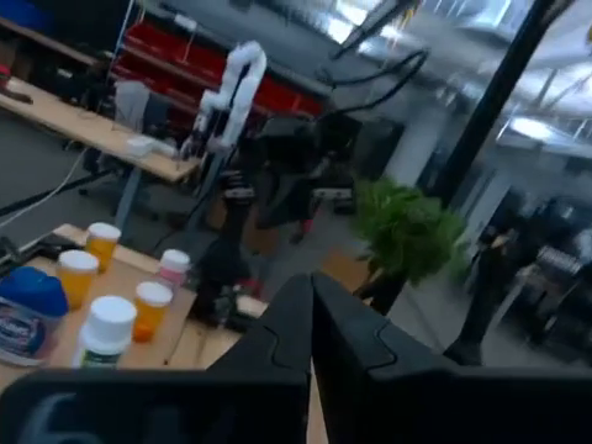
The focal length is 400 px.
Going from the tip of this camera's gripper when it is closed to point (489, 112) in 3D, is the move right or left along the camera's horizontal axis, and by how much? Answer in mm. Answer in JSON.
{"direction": "right", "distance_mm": 365}

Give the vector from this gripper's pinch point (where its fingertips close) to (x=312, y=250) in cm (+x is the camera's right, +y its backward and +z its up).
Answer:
(17.0, -427.1, -29.7)

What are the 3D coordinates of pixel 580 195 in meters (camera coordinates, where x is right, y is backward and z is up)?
(2.716, -3.930, 0.253)

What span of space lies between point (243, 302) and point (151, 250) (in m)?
2.091

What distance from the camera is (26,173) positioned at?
10.395ft

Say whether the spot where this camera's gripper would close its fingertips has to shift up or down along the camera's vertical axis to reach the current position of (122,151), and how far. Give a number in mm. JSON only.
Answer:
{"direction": "up", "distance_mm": 412}

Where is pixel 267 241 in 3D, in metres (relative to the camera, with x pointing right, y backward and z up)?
(-0.216, -2.920, -0.140)

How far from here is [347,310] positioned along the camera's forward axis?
8.2 centimetres

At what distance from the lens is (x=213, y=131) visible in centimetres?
252.4

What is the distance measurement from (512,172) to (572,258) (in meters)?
1.004

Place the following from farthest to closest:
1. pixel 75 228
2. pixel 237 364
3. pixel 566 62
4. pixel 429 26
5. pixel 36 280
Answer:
pixel 429 26 → pixel 566 62 → pixel 75 228 → pixel 36 280 → pixel 237 364

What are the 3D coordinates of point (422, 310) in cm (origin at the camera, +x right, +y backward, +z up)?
(132.1, -424.8, -92.7)

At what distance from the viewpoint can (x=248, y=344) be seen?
0.066 m

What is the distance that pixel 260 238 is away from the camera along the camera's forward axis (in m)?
2.914

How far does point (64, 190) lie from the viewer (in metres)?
3.173

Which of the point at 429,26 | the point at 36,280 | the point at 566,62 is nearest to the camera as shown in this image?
the point at 36,280

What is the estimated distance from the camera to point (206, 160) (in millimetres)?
2693

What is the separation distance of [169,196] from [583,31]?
404.4cm

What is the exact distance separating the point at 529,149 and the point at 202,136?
329.8 centimetres

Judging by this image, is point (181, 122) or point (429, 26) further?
point (429, 26)

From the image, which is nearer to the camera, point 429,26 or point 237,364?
point 237,364

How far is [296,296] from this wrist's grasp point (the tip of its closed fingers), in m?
0.022

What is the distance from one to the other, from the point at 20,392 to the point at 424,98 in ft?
15.651

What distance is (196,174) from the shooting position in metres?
2.785

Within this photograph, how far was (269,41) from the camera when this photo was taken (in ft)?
13.860

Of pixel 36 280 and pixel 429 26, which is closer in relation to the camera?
pixel 36 280

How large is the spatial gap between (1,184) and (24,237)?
80.4cm
